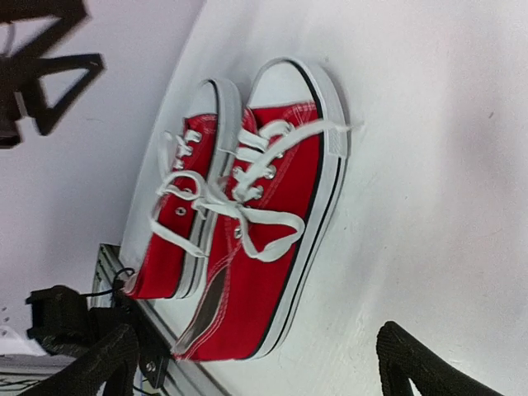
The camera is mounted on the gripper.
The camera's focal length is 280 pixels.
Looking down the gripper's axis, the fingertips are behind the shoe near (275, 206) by 4 in.
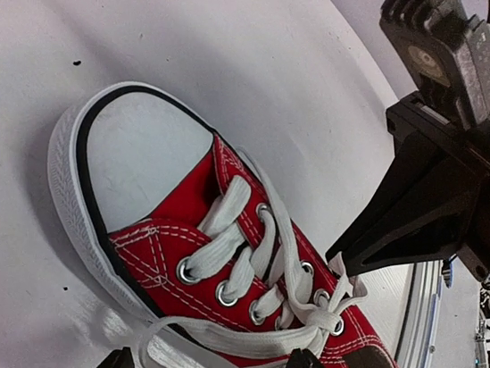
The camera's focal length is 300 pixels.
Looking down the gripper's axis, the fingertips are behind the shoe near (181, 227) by 1 in.
